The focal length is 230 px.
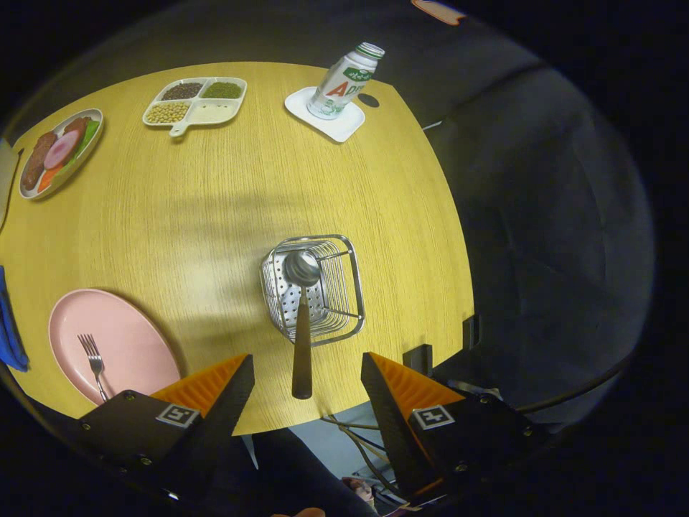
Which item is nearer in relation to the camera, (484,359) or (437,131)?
(437,131)

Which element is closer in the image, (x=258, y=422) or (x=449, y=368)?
(x=258, y=422)

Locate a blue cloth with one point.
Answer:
[1, 315]

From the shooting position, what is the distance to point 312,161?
32.3cm

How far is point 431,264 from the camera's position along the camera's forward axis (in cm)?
39.5

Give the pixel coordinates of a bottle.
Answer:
[345, 80]

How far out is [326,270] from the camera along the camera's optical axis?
28.9 cm

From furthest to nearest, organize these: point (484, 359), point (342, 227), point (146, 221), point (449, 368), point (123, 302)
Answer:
point (449, 368) → point (484, 359) → point (342, 227) → point (146, 221) → point (123, 302)

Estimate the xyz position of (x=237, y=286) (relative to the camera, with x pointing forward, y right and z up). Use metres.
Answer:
(0.247, -0.124, -0.037)

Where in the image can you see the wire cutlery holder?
[344,287]

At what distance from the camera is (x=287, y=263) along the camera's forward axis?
0.26m

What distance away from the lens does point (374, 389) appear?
4.43 inches

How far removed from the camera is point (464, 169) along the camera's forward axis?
58.6cm

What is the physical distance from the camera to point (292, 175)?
0.997 feet

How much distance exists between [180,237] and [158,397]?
0.22 m

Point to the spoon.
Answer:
(302, 323)

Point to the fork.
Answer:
(94, 362)

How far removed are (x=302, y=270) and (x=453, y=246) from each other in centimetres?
32.3

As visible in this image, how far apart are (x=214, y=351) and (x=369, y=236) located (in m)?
0.28

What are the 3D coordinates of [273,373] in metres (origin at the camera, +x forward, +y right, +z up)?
(0.250, -0.085, -0.168)

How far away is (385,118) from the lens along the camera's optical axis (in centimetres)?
42.7

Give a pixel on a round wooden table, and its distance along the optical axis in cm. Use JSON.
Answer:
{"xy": [209, 215], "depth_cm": 24.3}

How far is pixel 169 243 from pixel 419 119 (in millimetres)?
830
